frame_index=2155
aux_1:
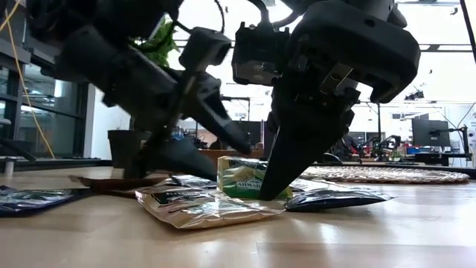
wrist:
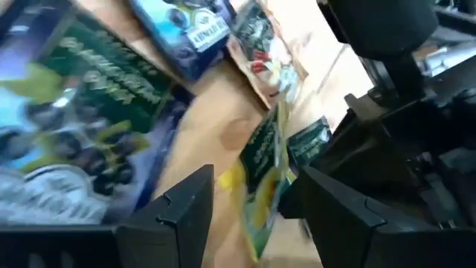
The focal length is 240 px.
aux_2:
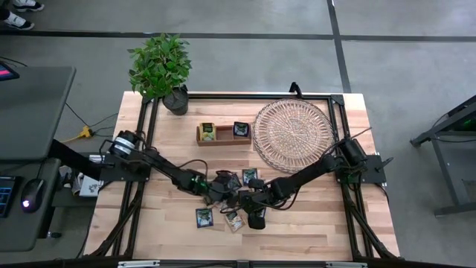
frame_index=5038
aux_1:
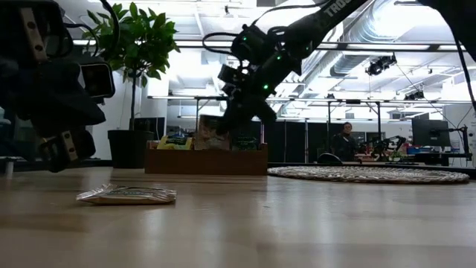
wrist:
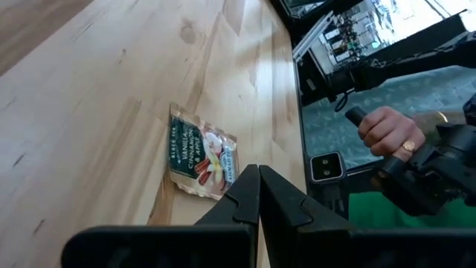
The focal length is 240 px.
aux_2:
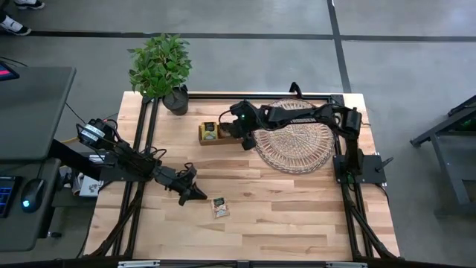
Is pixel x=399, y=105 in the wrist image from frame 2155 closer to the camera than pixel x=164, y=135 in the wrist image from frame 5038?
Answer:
Yes.
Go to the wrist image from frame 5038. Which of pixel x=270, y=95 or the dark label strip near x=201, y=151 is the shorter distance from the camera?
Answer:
The dark label strip near x=201, y=151.
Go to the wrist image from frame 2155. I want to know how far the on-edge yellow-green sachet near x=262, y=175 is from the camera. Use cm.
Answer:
13.3cm.
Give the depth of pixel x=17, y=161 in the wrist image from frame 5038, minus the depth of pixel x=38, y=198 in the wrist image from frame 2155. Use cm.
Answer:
2.6cm.
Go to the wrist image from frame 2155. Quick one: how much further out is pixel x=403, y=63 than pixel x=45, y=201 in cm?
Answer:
3.7cm.
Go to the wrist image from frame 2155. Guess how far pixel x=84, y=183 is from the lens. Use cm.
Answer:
7.8cm.
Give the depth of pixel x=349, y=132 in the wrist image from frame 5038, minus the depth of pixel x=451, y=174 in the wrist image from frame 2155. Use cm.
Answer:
205.3cm.
